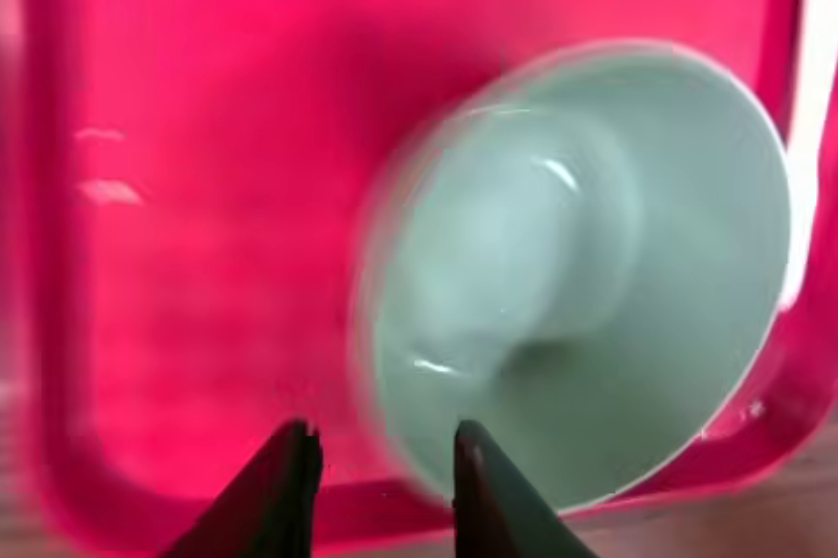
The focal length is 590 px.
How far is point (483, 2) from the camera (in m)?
0.15
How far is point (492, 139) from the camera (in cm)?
16.5
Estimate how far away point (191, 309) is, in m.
0.15
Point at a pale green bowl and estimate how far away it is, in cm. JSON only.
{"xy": [582, 270], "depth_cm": 18.4}
